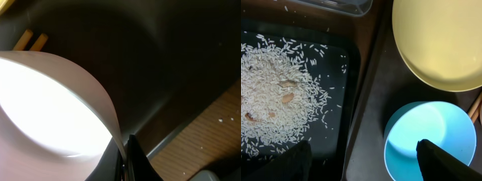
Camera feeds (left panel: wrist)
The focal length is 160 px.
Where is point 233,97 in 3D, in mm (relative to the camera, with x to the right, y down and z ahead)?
(75, 4, 106)

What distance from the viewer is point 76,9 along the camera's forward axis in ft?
0.313

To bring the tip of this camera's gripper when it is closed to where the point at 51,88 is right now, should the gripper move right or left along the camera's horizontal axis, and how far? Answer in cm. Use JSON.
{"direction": "left", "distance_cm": 4.5}

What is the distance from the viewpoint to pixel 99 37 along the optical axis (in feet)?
0.329

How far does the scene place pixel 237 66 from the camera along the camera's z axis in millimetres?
98

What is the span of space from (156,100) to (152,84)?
0.042ft

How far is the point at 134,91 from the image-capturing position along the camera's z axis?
0.371 ft

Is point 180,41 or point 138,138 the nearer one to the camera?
point 180,41

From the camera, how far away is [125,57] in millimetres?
104

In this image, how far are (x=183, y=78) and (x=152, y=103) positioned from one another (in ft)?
0.089

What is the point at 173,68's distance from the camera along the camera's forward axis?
10.3cm

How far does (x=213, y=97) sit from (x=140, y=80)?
0.163 feet

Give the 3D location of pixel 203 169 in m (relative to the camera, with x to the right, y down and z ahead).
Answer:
(0.070, 0.066, 0.135)

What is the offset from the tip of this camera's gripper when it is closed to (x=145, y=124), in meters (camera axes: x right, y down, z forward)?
(0.019, -0.009, 0.028)

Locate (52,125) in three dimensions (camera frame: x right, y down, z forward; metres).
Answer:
(-0.052, 0.026, 0.123)

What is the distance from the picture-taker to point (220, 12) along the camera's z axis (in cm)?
8.7

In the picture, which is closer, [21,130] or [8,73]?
[8,73]

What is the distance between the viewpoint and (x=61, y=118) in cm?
11.8

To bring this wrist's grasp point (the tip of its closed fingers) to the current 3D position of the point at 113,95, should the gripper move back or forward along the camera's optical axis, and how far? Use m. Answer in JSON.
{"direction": "forward", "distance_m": 0.021}

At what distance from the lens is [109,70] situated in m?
0.109

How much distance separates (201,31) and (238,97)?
0.051 m

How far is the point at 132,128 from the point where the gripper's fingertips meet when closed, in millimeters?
33

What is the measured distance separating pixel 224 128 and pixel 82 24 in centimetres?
12.0

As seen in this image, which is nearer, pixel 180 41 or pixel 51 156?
pixel 180 41

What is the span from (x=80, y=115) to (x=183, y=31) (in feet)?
0.276
